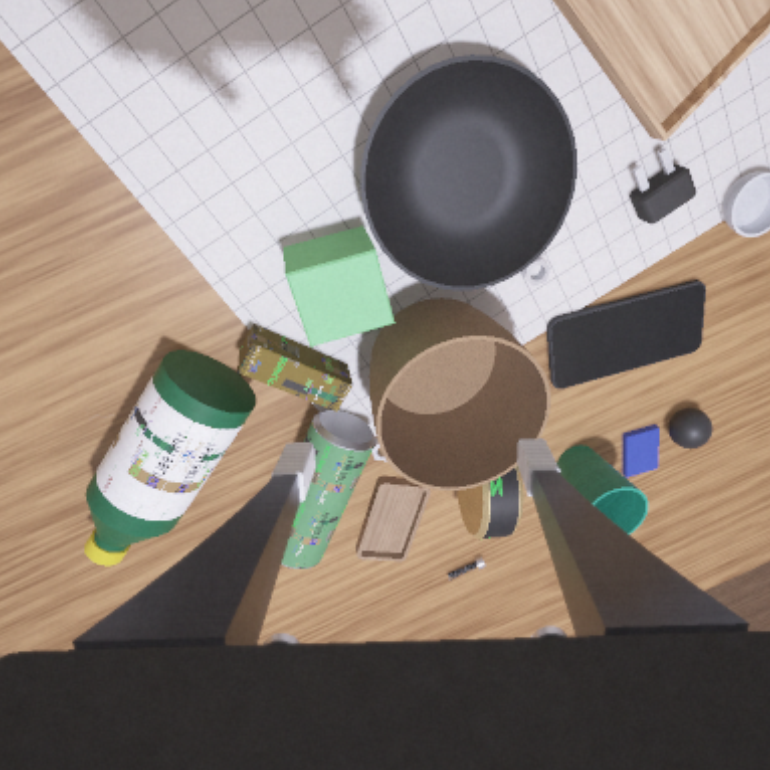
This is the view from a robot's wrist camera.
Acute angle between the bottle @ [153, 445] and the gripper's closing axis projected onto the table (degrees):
53°
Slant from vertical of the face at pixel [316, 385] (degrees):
89°
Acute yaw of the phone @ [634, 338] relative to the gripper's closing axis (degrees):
10°
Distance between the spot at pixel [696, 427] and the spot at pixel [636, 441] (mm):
57mm
